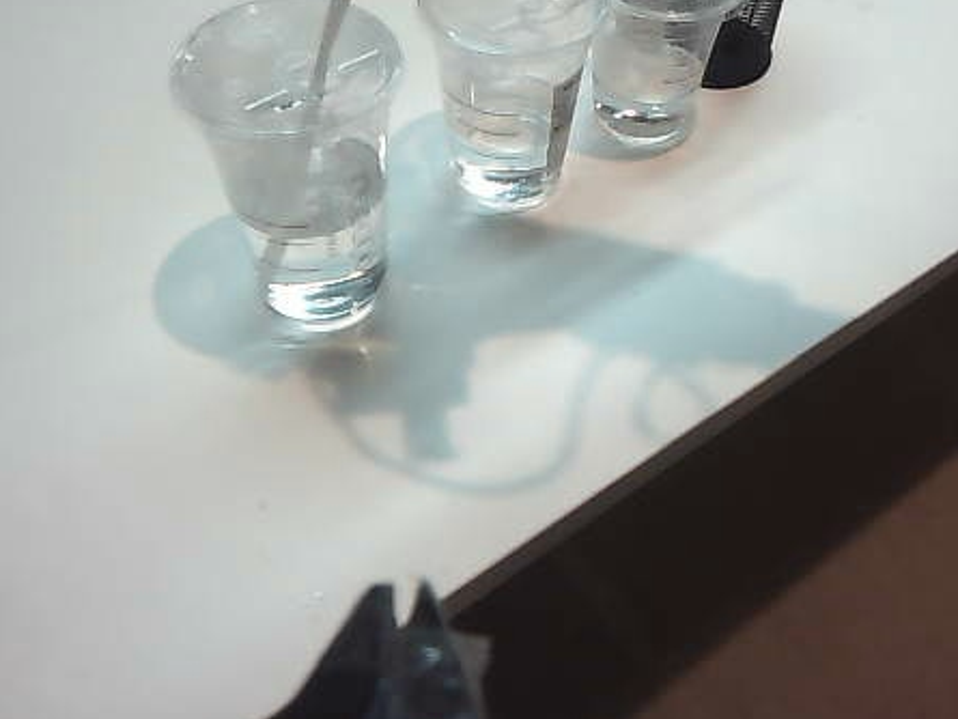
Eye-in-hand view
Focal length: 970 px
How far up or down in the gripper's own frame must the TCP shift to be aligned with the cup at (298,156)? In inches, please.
Down by 3.4 in
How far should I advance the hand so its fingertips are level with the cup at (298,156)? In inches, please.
About 11.9 in
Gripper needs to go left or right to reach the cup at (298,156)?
Left
